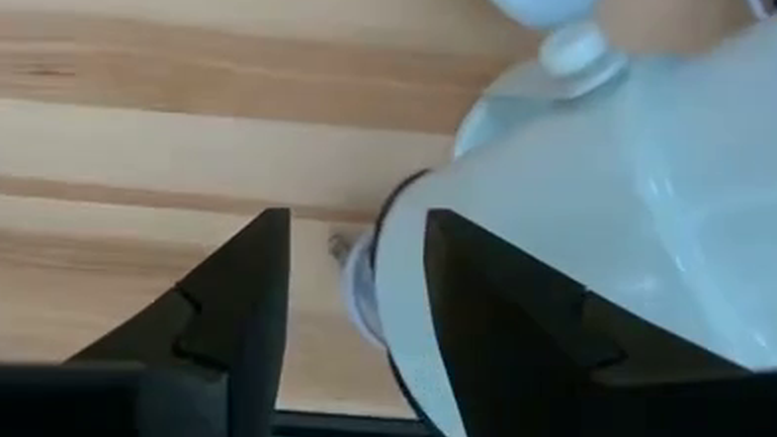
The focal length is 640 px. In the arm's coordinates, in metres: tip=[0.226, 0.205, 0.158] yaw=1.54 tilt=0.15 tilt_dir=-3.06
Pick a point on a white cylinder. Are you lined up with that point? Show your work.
White cylinder: at (692, 200)
Spot straight below the gripper: (329, 82)
Offset right in the picture ≈ 0.072 m
Offset up in the picture ≈ -0.004 m
Picture right, in the arm's axes = (cos(yaw), sin(yaw)) = (cos(1.54), sin(1.54)) = (0.031, 1.000)
Picture up, in the arm's axes = (-sin(yaw), cos(yaw)) = (-1.000, 0.031)
Move = offset right * picture right + offset up * picture up = 0.072 * (0.031, 1.000) + (-0.004) * (-1.000, 0.031) = (0.006, 0.072) m
Target = tip + move = (0.226, 0.205) + (0.006, 0.072) = (0.232, 0.277) m
Distance to move = sqrt(0.006^2 + 0.072^2) = 0.072 m
Lined up (within 0.02 m)? 0.072 >= 0.02, so no
